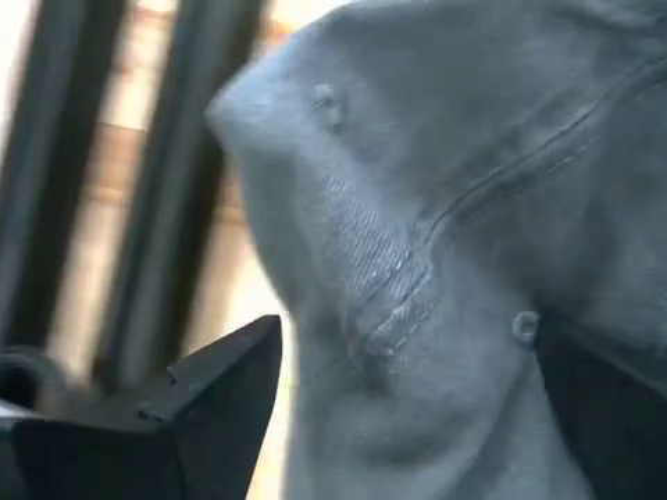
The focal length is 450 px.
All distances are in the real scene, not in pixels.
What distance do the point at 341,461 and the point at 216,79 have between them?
121 mm

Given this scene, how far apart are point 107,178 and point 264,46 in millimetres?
69

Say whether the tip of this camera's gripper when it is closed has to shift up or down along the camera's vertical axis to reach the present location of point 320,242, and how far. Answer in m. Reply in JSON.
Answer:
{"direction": "up", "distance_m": 0.022}

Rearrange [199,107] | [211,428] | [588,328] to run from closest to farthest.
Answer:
[211,428]
[588,328]
[199,107]

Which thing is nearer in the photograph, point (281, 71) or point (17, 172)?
point (281, 71)

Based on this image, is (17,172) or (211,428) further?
(17,172)

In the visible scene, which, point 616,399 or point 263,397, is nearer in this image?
point 616,399

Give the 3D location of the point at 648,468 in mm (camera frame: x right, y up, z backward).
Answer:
(50, -35, -66)

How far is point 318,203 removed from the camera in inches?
3.90

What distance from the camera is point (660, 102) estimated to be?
3.37 inches

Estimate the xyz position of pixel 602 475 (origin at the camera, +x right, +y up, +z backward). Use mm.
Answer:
(50, -42, -78)

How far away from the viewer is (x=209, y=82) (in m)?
0.149

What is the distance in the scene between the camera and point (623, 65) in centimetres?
8.7

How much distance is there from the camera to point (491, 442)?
97 mm

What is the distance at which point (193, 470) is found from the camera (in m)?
0.067

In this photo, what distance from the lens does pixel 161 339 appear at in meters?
0.151

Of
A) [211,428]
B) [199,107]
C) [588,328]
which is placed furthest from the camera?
[199,107]

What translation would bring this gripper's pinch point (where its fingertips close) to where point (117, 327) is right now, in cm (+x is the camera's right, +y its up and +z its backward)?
(-8.7, -0.4, -3.9)

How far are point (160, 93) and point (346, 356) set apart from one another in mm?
107

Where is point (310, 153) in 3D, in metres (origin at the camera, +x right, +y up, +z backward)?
(-0.005, 0.021, -0.100)

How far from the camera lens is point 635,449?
2.70 inches

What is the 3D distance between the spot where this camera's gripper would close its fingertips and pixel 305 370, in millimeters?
27

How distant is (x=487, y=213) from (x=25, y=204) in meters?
0.151

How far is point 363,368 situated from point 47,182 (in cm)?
12.9

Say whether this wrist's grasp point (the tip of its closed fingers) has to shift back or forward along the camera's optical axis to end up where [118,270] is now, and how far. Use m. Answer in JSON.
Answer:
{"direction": "forward", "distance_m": 0.041}

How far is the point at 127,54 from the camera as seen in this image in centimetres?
16.1

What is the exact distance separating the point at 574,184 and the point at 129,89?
14.4 centimetres
